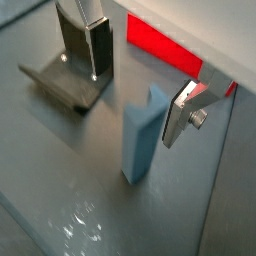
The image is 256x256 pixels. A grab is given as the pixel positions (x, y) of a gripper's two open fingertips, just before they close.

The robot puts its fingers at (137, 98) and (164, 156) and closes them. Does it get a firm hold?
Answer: Yes

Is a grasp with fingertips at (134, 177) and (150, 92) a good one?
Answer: Yes

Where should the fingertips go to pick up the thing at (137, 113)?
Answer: [[105, 146], [171, 108]]

